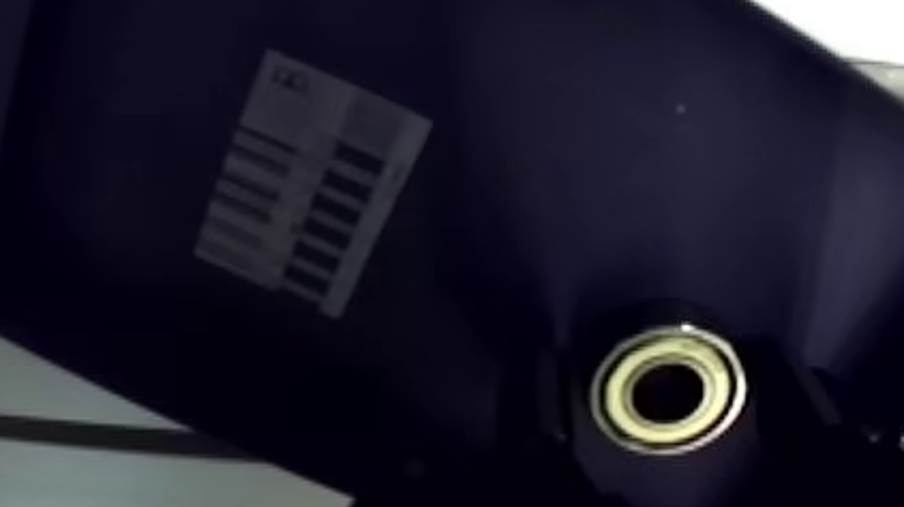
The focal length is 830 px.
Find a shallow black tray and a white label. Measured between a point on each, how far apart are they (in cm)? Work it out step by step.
Shallow black tray: at (112, 78), depth ≈ 15.0 cm
White label: at (309, 182), depth ≈ 16.2 cm
Gap across the image ≈ 4.7 cm
Depth gap = 16.2 - 15.0 = 1.2 cm
Distance = √(gap across the image² + depth gap²) = √(4.7² + 1.2²) = 4.9 cm
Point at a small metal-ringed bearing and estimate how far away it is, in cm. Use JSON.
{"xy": [669, 390], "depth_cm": 18.1}
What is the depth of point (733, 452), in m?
0.20
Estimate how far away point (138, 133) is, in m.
0.16
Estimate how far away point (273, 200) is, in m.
0.16
